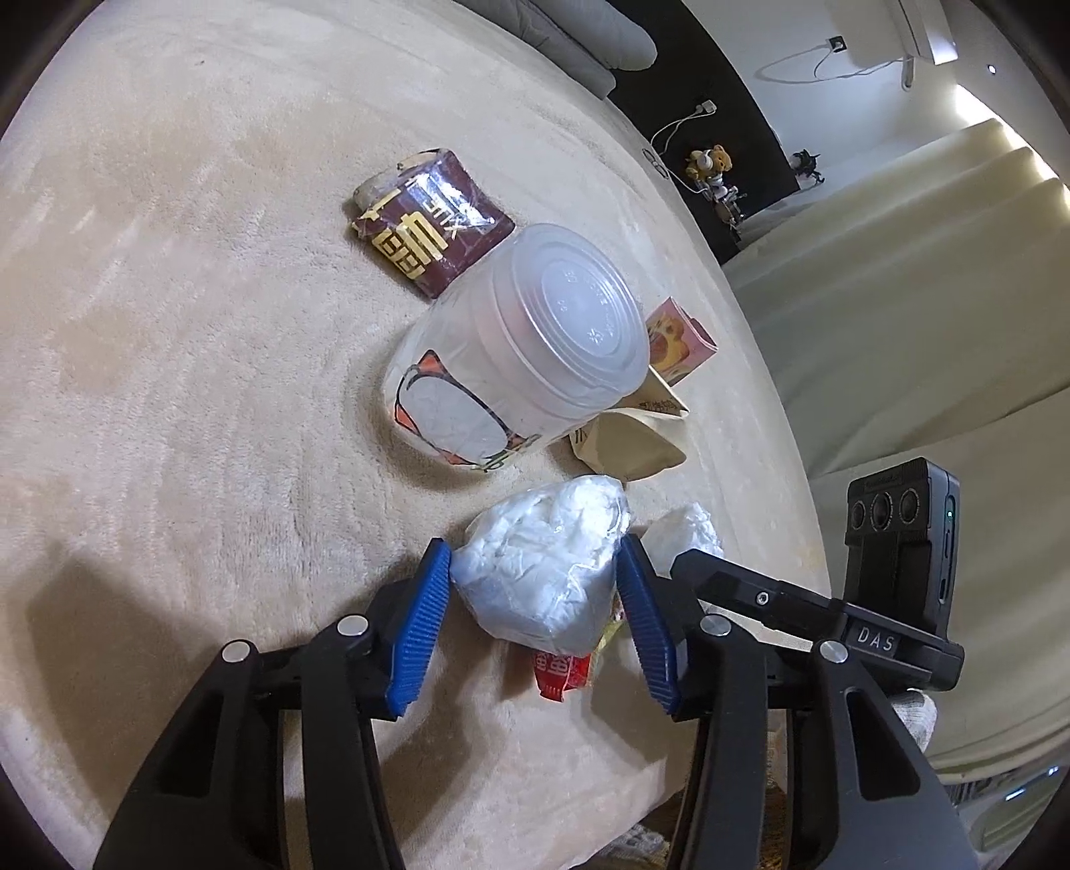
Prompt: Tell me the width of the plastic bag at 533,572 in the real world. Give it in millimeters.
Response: 44mm

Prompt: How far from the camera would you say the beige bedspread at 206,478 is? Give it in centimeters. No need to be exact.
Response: 9cm

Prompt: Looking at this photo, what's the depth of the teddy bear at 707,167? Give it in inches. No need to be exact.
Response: 60in

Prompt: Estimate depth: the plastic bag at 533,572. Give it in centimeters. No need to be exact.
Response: 11cm

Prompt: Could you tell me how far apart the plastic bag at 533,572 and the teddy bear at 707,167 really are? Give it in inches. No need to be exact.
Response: 84in

